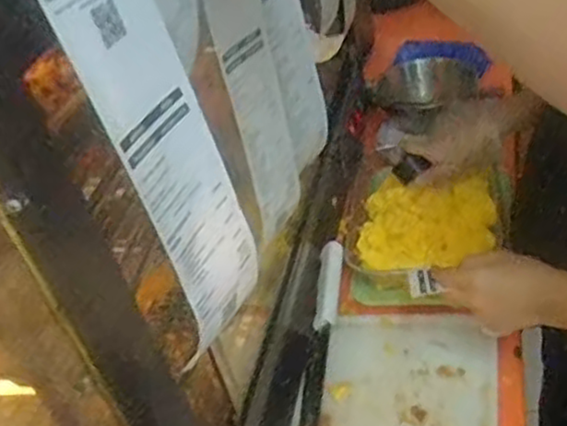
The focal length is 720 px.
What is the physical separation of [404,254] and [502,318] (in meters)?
0.267

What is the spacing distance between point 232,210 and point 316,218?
490 mm

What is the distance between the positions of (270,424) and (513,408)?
0.270m

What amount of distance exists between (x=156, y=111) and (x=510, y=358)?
0.564 metres

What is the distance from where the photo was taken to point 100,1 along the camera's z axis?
39.0cm

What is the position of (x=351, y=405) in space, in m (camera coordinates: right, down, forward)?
(0.079, 0.220, 0.815)

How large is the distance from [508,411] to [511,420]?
0.011 meters

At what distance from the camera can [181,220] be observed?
449 mm

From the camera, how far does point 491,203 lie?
3.164ft

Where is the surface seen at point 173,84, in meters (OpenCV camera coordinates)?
(-0.060, -0.073, 0.442)

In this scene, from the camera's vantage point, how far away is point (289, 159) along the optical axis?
0.705 m

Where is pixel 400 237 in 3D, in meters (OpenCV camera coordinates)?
(0.157, 0.033, 0.950)

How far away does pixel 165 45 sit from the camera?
0.437 m

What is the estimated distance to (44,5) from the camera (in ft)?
1.184

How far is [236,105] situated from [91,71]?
23.1 centimetres

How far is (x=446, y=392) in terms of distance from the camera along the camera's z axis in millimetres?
790

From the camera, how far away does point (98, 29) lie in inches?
15.32

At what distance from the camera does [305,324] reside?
0.872 metres
